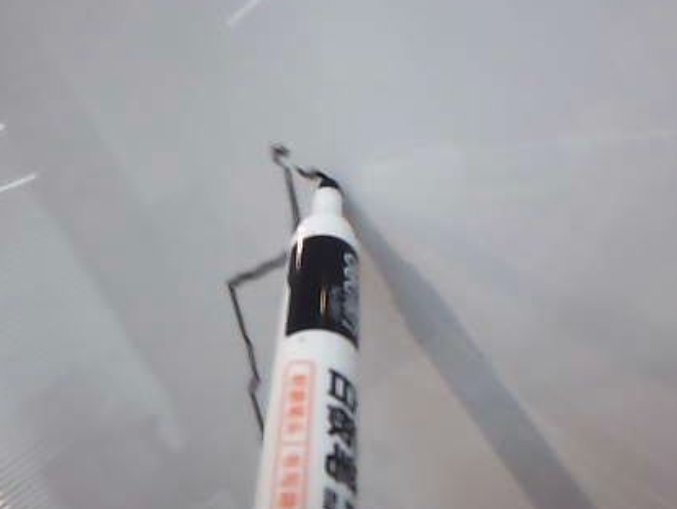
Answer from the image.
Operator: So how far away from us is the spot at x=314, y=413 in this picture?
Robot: 0.107 metres.
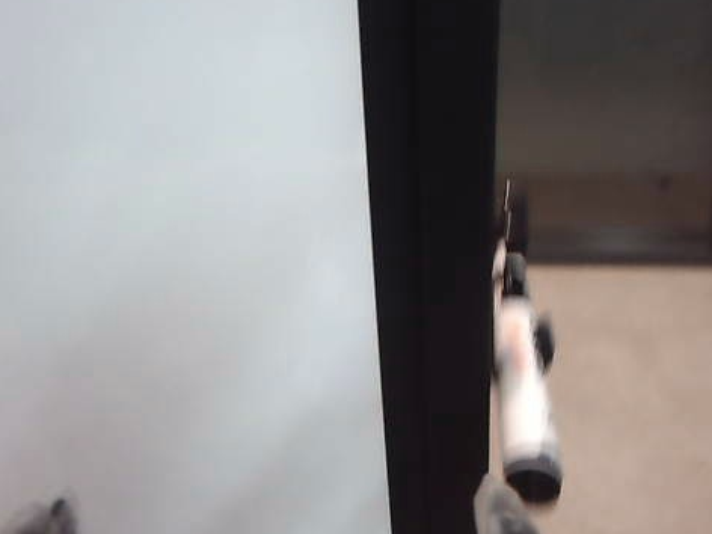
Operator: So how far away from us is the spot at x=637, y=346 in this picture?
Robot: 1.665 metres.
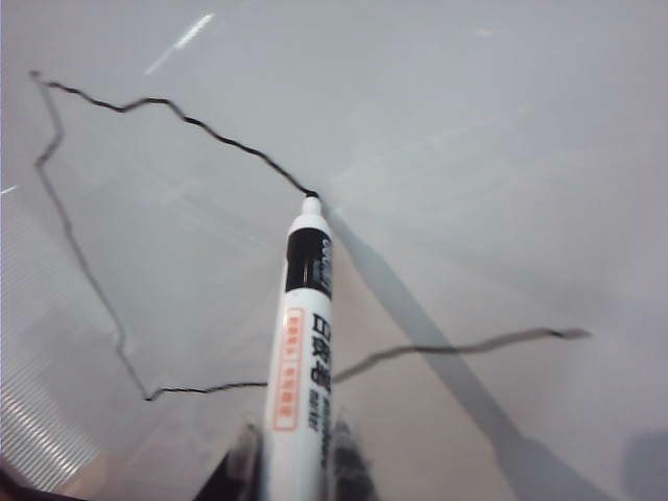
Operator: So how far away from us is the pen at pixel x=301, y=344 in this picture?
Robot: 0.108 metres.
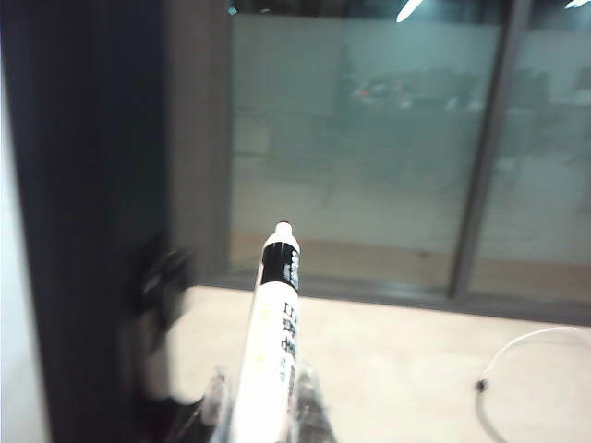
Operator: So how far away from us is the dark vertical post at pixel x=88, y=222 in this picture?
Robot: 0.101 metres.
